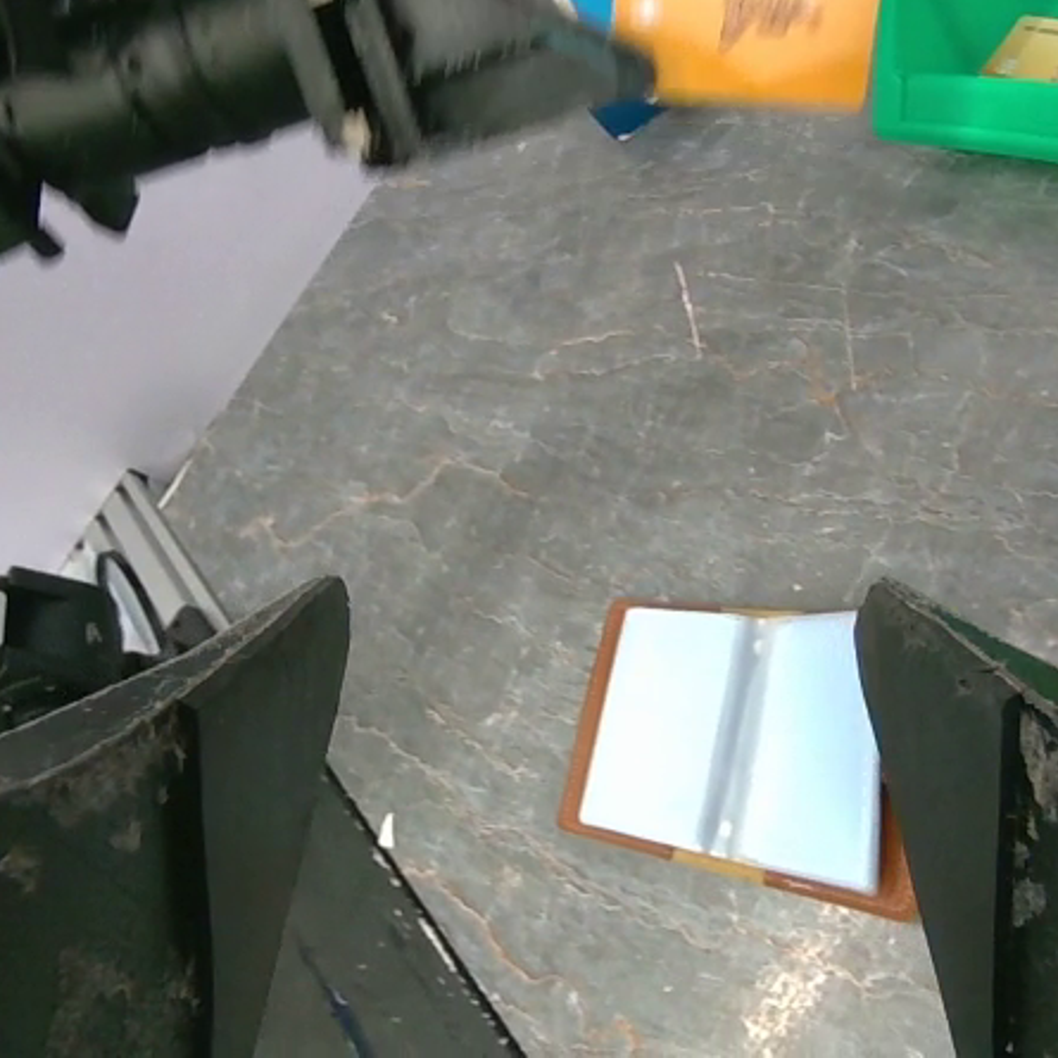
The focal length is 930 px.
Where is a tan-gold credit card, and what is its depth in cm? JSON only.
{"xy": [745, 10], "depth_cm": 28.6}
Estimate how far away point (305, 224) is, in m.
0.763
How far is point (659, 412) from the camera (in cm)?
46.9
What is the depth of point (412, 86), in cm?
29.3
